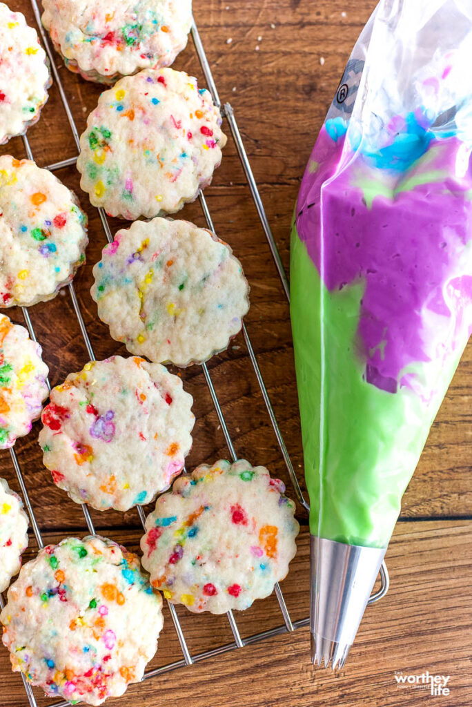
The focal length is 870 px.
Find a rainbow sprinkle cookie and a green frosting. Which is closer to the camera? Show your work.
Rainbow sprinkle cookie: pixel (219, 537), depth ≈ 31.1 cm
Green frosting: pixel (352, 414), depth ≈ 28.2 cm
Comparison: 28.2 < 31.1
Closer: green frosting
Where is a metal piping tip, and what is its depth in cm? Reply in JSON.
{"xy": [338, 596], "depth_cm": 29.6}
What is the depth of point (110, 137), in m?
0.318
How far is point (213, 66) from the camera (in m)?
0.335
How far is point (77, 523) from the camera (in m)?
0.328
